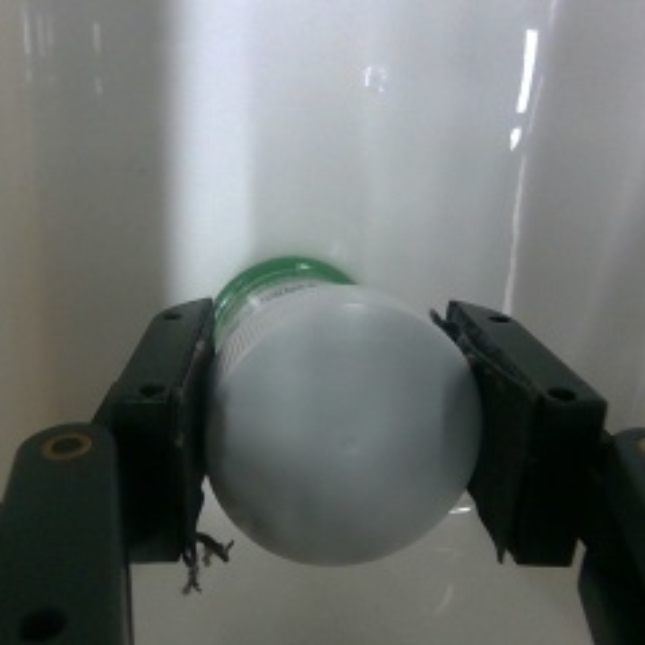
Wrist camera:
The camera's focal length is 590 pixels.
The small bottle — how wide is it in reality? About 39 mm.
From this vantage point, how far off is the small bottle? About 83 mm.
